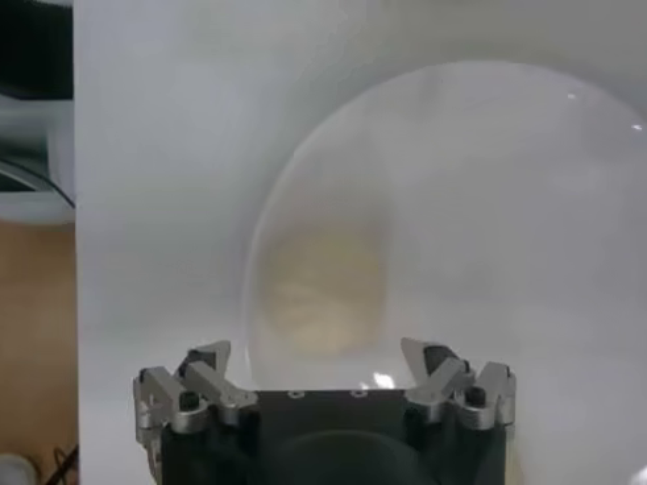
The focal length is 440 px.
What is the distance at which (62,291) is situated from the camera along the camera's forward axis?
37.92 inches

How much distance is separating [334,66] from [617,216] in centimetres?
21.8

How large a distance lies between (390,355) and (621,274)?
0.17 meters

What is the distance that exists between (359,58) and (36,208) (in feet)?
2.41

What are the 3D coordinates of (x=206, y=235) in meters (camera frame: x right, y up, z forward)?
(-0.081, 0.005, 0.295)

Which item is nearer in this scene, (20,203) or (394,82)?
(394,82)

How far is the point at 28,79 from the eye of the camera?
0.70 metres

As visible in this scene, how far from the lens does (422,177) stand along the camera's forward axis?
0.30 m

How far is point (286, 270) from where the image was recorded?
0.29 meters

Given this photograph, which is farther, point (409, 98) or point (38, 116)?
point (38, 116)

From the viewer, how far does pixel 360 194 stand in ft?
0.97

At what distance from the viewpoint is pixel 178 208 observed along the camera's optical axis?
295 millimetres

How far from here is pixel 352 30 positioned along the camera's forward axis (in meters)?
0.30

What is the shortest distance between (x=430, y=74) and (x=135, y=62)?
20.4cm

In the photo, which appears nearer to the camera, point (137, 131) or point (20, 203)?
point (137, 131)

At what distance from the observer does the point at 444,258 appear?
30.1 cm

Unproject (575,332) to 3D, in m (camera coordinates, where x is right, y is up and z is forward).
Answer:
(0.172, -0.062, 0.305)

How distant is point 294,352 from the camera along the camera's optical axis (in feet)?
0.97

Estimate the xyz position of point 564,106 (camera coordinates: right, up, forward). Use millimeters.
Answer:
(160, 90, 298)

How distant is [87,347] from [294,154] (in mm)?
196

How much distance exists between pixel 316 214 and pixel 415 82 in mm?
113
